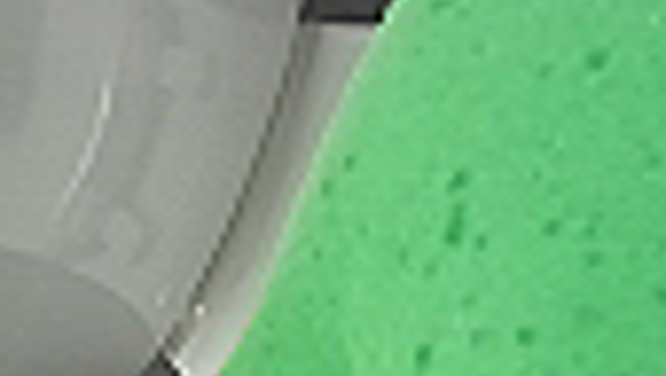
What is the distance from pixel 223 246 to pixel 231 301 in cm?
3.1

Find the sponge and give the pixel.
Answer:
[662,262]

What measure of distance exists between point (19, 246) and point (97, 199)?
41 mm

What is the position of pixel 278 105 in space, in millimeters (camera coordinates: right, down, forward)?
(-28, -43, 375)

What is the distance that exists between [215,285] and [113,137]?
0.344 feet

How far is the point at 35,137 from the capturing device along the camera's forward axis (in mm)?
309

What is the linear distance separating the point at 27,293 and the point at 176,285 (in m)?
0.07

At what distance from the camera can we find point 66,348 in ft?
1.20

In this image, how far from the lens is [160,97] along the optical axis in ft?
1.09

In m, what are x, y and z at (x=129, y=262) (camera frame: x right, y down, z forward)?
(-0.103, 0.039, 0.354)

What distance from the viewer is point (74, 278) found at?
0.34 meters

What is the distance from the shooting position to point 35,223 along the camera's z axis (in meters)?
0.32

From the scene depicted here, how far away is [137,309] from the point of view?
37.0cm

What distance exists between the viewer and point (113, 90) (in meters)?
0.32

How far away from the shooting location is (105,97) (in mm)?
319
